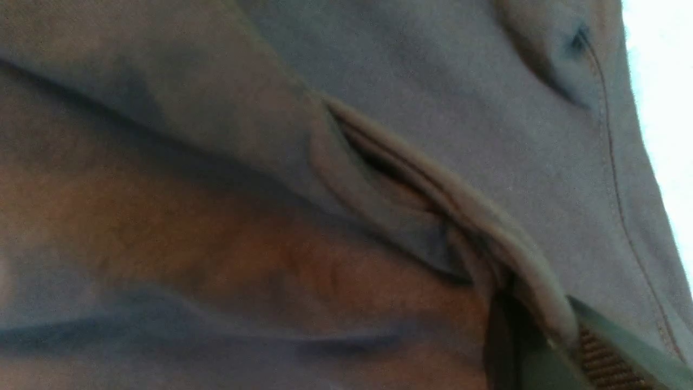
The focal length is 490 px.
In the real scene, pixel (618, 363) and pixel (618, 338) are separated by 0.6 centimetres, point to point.
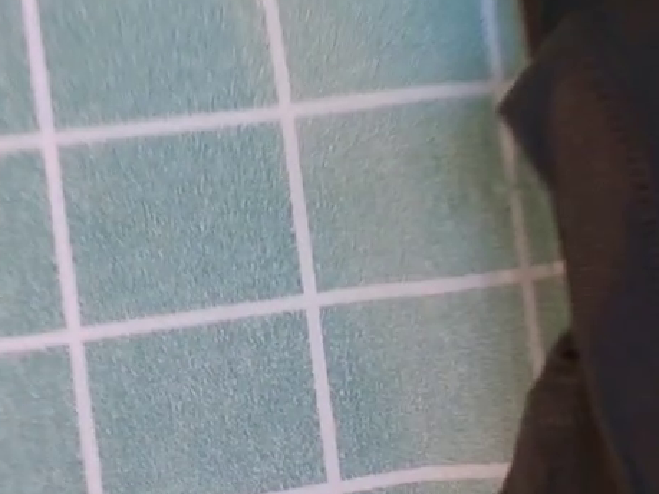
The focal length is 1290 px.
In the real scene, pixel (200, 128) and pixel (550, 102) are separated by 7.5 centimetres, point to point.
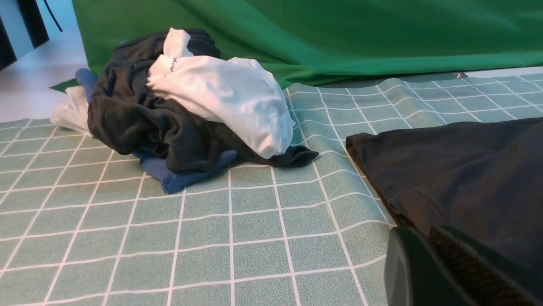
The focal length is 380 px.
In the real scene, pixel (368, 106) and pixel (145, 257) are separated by 36.0 centimetres, point to point.
